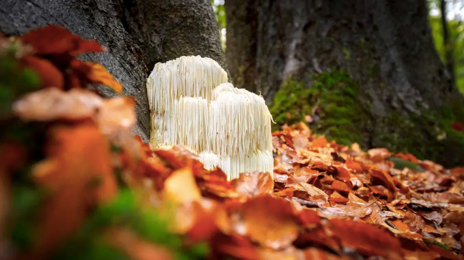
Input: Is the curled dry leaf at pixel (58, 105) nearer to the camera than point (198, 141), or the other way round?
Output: the curled dry leaf at pixel (58, 105)
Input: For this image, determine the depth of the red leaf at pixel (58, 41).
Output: 0.354 meters
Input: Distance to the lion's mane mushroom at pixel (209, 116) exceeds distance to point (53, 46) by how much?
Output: 0.205 meters
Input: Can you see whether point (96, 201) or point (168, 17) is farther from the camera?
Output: point (168, 17)
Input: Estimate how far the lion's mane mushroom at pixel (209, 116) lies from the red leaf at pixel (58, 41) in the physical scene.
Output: 0.254 meters
